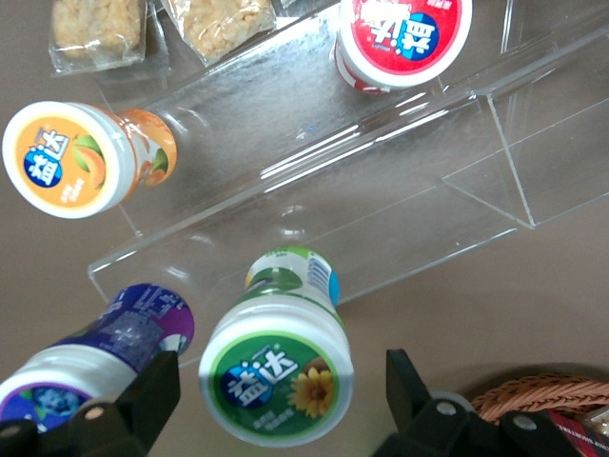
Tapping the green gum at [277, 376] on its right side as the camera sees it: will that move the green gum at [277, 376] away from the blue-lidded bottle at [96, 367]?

no

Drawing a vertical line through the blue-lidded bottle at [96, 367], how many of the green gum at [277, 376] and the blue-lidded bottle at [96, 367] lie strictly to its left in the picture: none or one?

none

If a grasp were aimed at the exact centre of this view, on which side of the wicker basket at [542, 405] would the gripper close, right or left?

left

